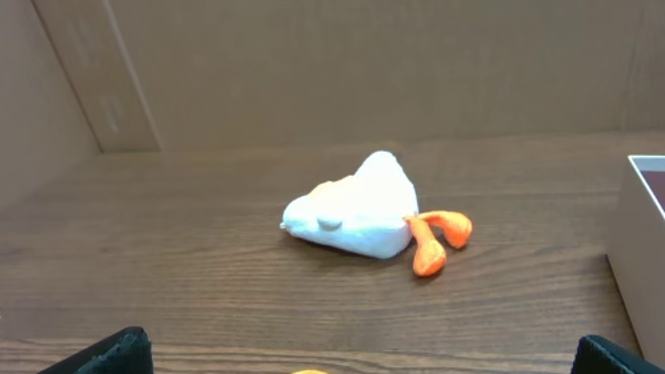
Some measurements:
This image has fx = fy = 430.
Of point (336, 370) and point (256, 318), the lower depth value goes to point (336, 370).
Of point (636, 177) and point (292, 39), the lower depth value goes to point (636, 177).
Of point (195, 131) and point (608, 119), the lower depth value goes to point (608, 119).
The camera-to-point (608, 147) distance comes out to 20.1 inches.
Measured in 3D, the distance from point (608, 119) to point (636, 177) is 12.5 inches.
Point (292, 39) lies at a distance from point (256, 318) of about 14.8 inches.
